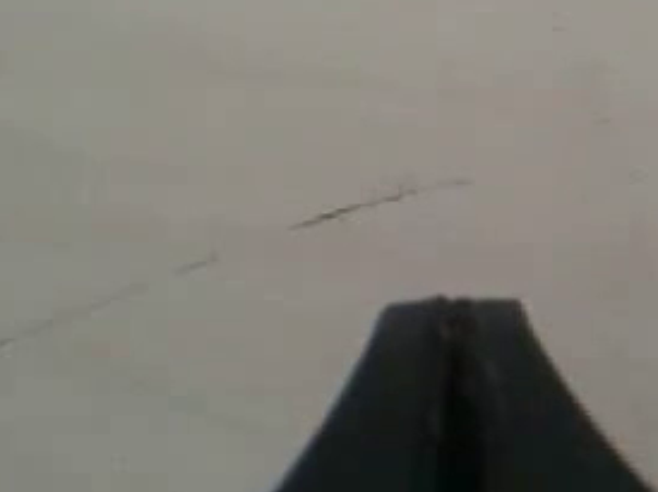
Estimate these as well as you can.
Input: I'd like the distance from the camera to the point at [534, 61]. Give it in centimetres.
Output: 46
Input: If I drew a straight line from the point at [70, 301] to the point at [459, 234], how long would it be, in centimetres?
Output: 12
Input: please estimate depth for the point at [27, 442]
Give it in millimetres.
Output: 315
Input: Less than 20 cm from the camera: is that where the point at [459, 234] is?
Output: nope
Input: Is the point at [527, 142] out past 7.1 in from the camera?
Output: yep
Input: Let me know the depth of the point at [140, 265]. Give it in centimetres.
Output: 36
